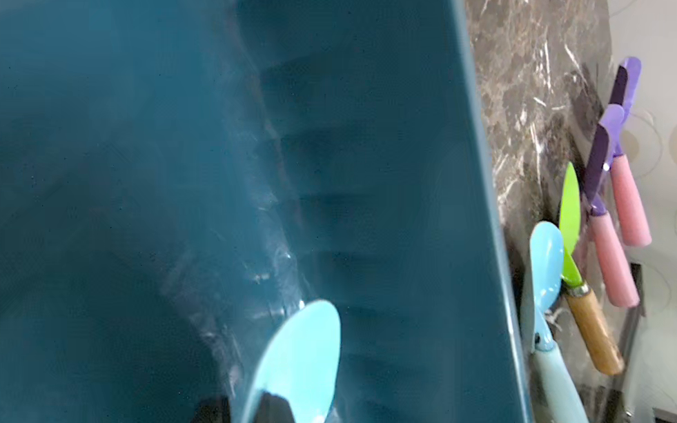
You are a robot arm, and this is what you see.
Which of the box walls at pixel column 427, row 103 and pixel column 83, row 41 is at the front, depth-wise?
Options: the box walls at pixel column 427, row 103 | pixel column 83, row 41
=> pixel column 83, row 41
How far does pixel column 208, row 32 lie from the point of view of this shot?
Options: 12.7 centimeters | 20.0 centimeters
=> 12.7 centimeters
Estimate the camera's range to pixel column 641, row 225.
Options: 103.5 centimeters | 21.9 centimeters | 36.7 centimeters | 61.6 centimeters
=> 61.6 centimeters
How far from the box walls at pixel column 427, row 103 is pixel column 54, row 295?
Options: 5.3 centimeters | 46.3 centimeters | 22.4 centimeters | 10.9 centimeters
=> 10.9 centimeters
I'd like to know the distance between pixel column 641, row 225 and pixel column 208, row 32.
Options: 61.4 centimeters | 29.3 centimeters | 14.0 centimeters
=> 61.4 centimeters
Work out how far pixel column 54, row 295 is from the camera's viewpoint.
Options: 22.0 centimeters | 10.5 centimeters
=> 10.5 centimeters
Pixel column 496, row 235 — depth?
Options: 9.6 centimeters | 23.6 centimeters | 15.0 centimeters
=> 15.0 centimeters
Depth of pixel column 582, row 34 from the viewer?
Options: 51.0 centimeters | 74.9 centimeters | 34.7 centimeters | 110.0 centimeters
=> 51.0 centimeters
